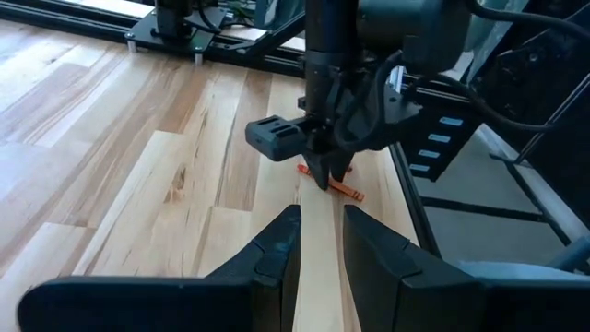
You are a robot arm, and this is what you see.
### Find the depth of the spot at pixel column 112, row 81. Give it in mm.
417mm.

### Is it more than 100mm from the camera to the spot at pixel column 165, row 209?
Yep.

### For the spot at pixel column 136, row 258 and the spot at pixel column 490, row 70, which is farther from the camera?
The spot at pixel column 490, row 70.

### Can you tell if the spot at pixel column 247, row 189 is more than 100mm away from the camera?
Yep.

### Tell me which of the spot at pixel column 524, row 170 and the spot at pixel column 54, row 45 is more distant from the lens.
The spot at pixel column 524, row 170.

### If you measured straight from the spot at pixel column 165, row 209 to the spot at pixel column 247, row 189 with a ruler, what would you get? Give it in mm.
86mm.

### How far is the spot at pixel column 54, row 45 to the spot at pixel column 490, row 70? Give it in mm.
755mm.

